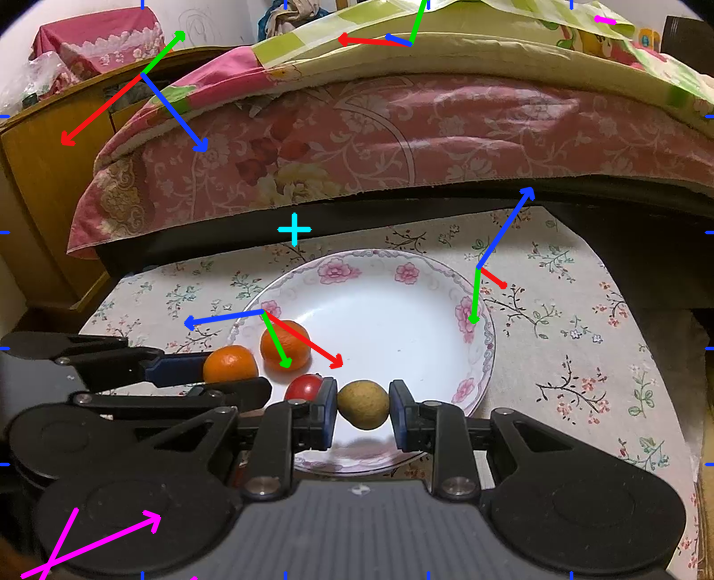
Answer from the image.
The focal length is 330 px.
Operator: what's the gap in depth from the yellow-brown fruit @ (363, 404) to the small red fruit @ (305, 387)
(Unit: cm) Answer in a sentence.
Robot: How much farther the small red fruit @ (305, 387) is than the yellow-brown fruit @ (363, 404) from the camera: 5.7 cm.
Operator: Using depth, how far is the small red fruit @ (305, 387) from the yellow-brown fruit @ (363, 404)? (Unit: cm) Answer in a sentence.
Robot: A string stretched from the small red fruit @ (305, 387) to the yellow-brown fruit @ (363, 404) would measure 6.7 cm.
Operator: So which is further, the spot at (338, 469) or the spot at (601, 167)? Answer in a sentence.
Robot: Checking the spot at (338, 469) against the spot at (601, 167), the farther from the camera turns out to be the spot at (601, 167).
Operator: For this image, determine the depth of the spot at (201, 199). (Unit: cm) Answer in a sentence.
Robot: The distance between the lens and the spot at (201, 199) is 33.6 cm.
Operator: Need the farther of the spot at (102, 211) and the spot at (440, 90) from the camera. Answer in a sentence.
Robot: Between the spot at (102, 211) and the spot at (440, 90), the one lying at greater depth is the spot at (102, 211).
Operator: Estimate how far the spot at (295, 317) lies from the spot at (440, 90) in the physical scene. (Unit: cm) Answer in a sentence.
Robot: The actual distance between the spot at (440, 90) and the spot at (295, 317) is close to 24.3 cm.
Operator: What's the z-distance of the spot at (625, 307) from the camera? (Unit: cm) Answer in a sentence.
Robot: Seen from the camera, the spot at (625, 307) lies at a depth of 22.3 cm.
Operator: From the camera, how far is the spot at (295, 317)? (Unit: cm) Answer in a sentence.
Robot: The distance from the camera to the spot at (295, 317) is 26.8 cm.
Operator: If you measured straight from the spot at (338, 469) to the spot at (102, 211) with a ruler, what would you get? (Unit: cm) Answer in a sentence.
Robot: As the crow flies, the spot at (338, 469) to the spot at (102, 211) is 46.0 cm.
